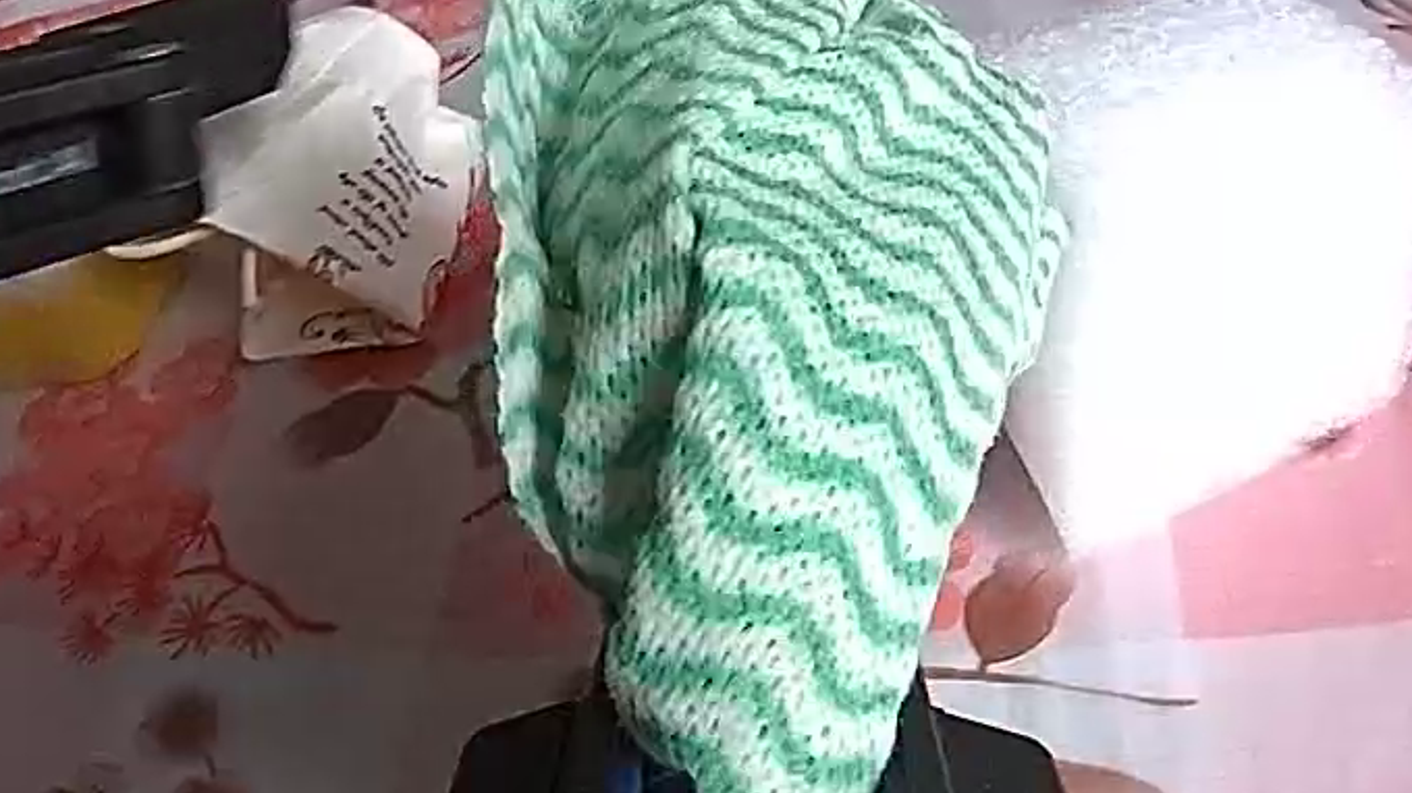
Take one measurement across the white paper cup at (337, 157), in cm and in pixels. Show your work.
Physical span ≈ 6.8 cm
Edges: (316, 16), (365, 347)
Span in pixels = √((365 − 316)² + (347 − 16)²) = 335 px
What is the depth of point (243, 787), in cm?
17.6
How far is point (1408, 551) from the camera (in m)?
0.174
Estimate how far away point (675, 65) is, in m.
0.112
